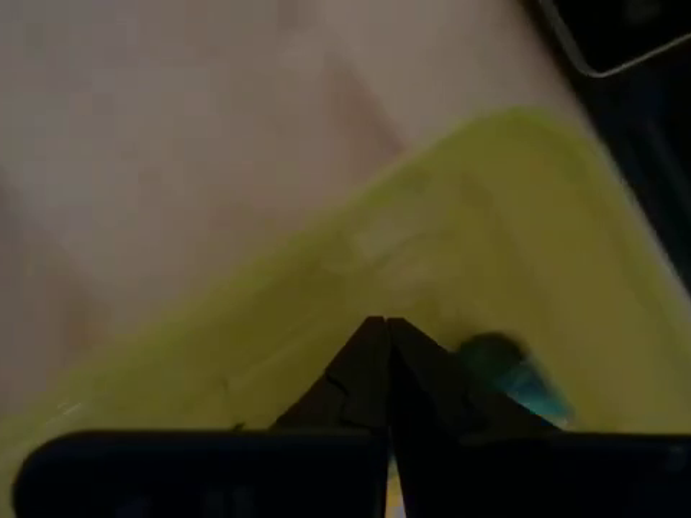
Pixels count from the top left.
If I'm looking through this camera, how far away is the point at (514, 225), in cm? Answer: 14.7 centimeters.
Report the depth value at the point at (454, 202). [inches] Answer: It's roughly 5.6 inches from the lens.
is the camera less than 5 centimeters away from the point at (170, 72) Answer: No
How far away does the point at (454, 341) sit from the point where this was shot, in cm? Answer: Maybe 14.2 centimeters.
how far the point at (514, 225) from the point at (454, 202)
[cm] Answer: Best guess: 2.2 centimeters.
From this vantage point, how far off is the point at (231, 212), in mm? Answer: That's 125 millimeters.
